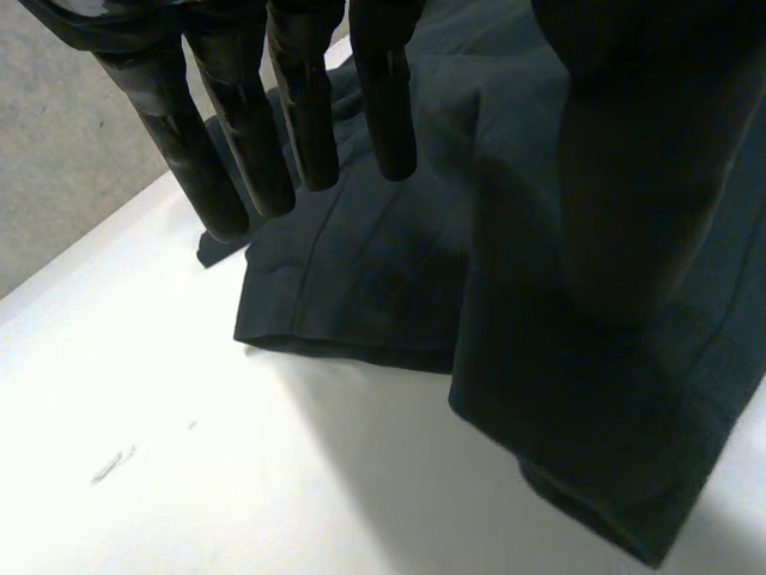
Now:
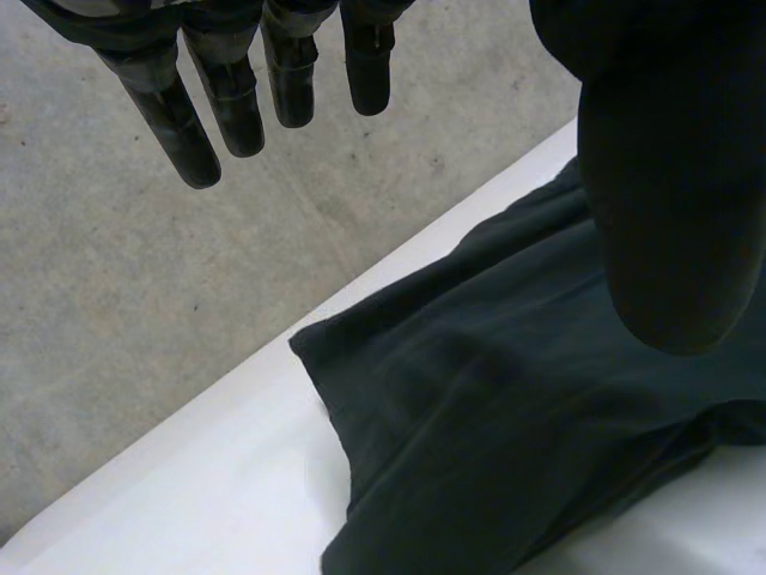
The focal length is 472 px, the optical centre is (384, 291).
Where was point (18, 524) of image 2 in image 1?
out of view
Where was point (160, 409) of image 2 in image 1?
[82, 222]
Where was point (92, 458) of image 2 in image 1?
[23, 267]
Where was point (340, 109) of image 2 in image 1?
out of view
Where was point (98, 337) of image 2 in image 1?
[3, 151]
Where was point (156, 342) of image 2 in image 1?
[66, 157]
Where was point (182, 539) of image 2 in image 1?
[120, 289]
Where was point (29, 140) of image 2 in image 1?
out of view
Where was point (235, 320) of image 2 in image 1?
[144, 138]
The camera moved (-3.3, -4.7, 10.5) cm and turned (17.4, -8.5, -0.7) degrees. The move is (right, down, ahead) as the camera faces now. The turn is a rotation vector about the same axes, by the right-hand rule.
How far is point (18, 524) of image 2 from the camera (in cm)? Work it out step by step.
Match in image 1: out of view, so can't triangulate
Depth ≈ 58.5 cm
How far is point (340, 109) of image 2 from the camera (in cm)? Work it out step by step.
Match in image 1: out of view, so can't triangulate
Depth ≈ 68.4 cm
